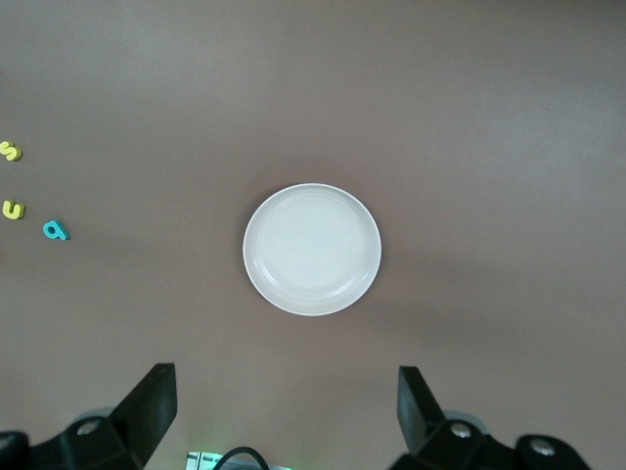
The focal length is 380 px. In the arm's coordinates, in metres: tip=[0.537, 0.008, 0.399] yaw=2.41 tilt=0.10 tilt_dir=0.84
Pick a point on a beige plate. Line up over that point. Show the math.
Beige plate: pixel (313, 248)
Going straight down, the gripper lands at: (305, 218)
Gap right in the image ≈ 0.011 m
Gap up in the image ≈ -0.045 m
Image right, in the arm's axes = (cos(yaw), sin(yaw)) = (cos(2.41), sin(2.41)) = (-0.744, 0.668)
Image up, in the arm's axes = (-sin(yaw), cos(yaw)) = (-0.668, -0.744)
Move = gap right · image right + gap up · image up = 0.011 · (-0.744, 0.668) + (-0.045) · (-0.668, -0.744) = (0.022, 0.041) m
Target = tip + move = (0.537, 0.008) + (0.022, 0.041) = (0.559, 0.049) m
Length of the move = √(0.022² + 0.041²) = 0.047 m
Lined up before moving (within 0.02 m)? 0.047 ≥ 0.02, so no
